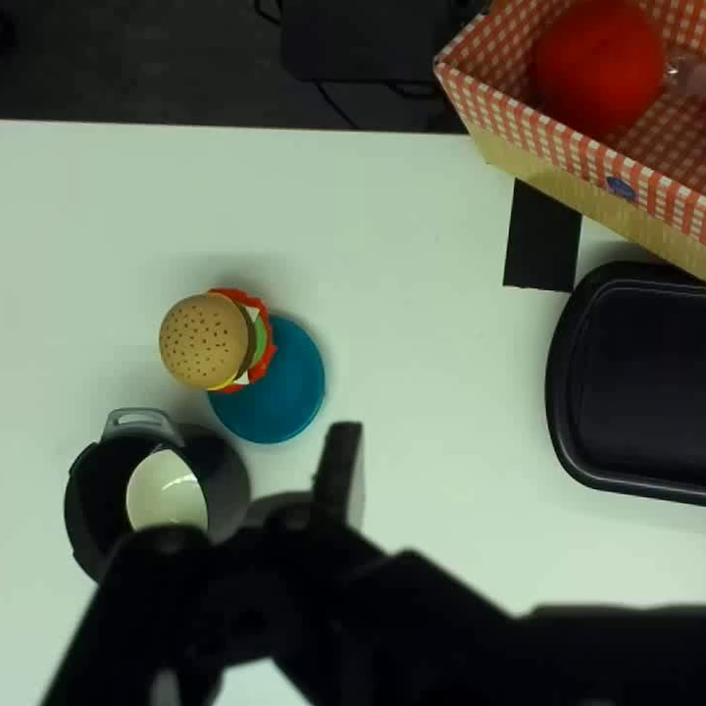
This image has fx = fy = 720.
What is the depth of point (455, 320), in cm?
54.0
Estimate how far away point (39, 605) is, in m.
0.641
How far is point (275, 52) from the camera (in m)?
1.439
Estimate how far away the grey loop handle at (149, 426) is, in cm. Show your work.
True size ≈ 5.3 cm
Edges: (106, 422), (178, 429)
Size in the image = √((178 - 106)² + (429 - 422)²) = 72 px
Depth = focal length · true size / size in the image = 720 · 5.3 / 72 = 53.0 cm
